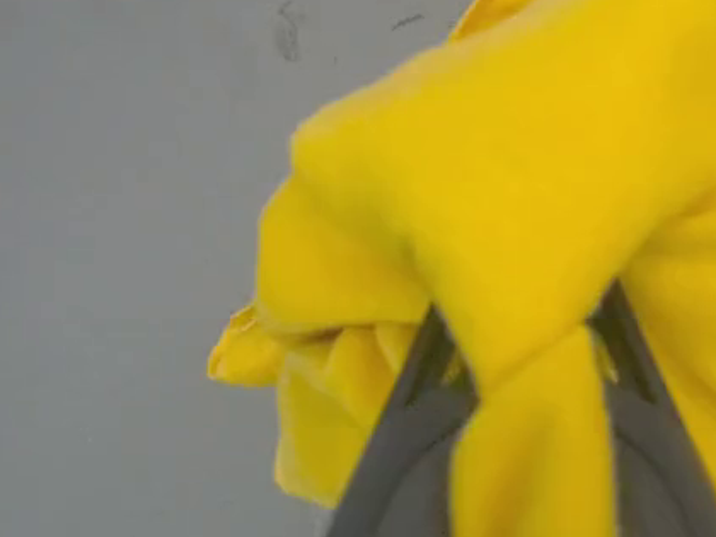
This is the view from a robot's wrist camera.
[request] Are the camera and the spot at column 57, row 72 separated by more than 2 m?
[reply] No.
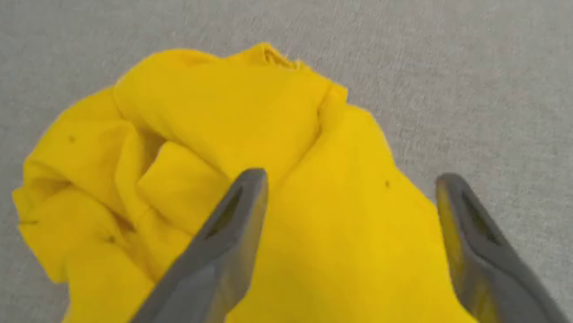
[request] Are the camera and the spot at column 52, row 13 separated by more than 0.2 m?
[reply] Yes.
